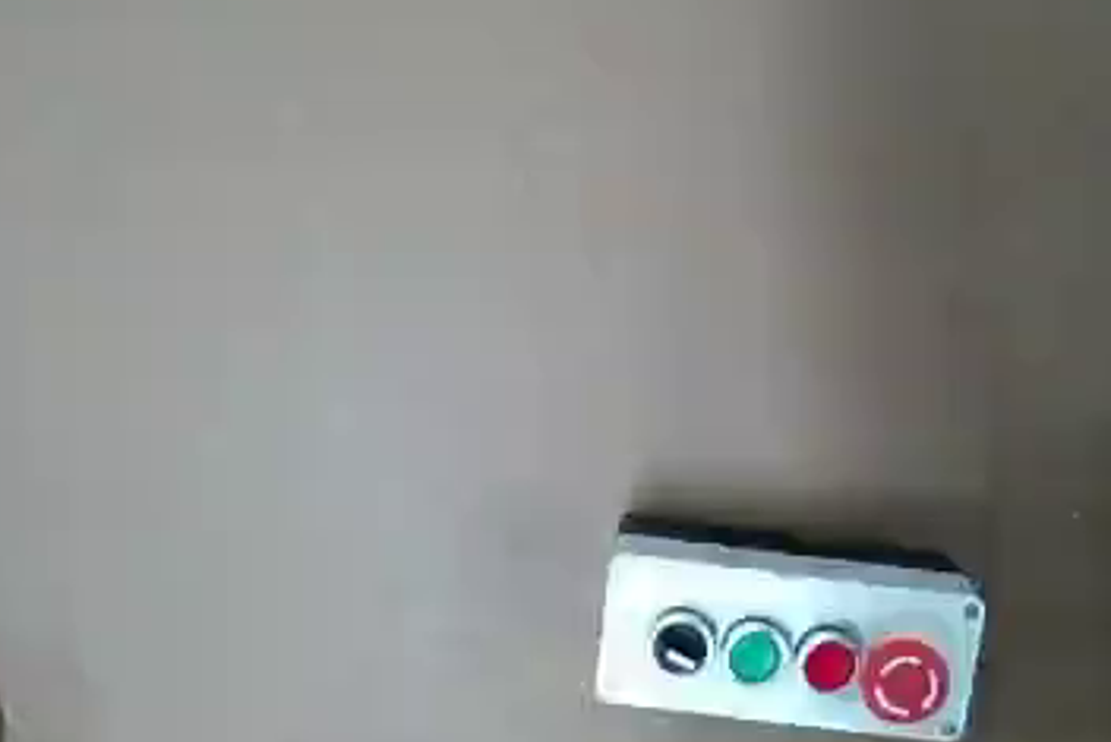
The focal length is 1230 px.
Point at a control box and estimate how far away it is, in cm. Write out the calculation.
Pixel: (727, 623)
Edges: (603, 609), (976, 654)
Span in pixels = √((976 - 603)² + (654 - 609)²) = 376 px
True span ≈ 16.9 cm
Distance from the camera = focal length × true span / span in pixels = 1230 × 16.9 / 376 = 55.3 cm
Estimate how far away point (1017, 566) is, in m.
0.616
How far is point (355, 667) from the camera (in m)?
0.624
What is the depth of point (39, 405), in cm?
59.8
